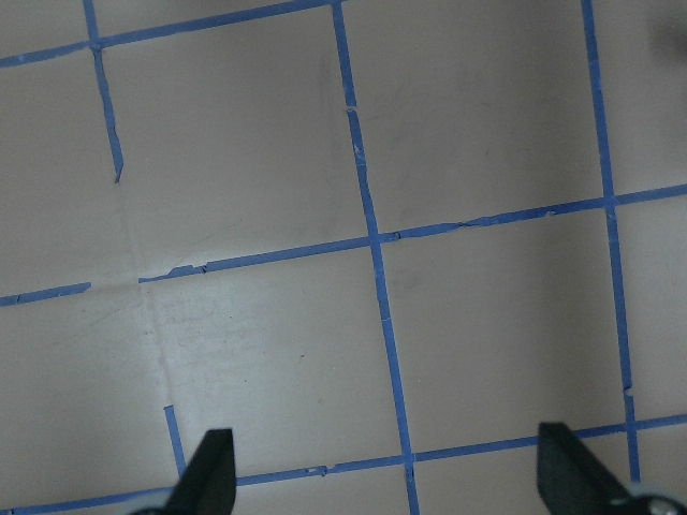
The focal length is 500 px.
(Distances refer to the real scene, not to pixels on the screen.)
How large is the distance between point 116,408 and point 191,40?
1.304ft

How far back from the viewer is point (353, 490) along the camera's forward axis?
21.67 inches

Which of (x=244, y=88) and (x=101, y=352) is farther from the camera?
(x=101, y=352)

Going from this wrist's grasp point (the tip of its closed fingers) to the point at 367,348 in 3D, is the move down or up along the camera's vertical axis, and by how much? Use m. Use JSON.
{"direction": "down", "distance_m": 0.039}

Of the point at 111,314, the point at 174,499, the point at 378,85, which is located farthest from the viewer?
the point at 111,314

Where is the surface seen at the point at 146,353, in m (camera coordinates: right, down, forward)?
(-0.215, 0.103, 0.538)

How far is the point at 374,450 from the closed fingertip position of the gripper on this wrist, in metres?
0.413

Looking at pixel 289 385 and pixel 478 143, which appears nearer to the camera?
pixel 478 143

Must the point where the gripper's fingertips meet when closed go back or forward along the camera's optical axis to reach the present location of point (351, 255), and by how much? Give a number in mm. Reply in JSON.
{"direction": "forward", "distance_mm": 358}

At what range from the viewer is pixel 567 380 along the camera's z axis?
1.731 ft

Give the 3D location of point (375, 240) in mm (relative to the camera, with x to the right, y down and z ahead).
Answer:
(30, -17, 515)

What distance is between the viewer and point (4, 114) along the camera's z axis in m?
0.511

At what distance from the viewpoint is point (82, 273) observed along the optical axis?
0.529m

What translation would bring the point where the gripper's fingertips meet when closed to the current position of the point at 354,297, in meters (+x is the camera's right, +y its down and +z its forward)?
(-0.002, -0.016, 0.363)

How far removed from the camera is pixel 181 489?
0.113 m

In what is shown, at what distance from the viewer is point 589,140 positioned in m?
0.496

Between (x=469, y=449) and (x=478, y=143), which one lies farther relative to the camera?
(x=469, y=449)

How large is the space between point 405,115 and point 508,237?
16.2 centimetres

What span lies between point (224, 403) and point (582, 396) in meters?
0.383

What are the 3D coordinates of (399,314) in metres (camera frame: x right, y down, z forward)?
(0.057, 0.060, 0.524)

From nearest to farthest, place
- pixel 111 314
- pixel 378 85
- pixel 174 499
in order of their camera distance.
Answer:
pixel 174 499 < pixel 378 85 < pixel 111 314

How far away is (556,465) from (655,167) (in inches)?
18.41

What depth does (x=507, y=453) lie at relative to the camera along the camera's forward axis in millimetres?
540

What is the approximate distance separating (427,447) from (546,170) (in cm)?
31.8

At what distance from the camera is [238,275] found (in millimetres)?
524

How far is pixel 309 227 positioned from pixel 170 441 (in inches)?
11.13

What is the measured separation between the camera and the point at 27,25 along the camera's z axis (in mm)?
499
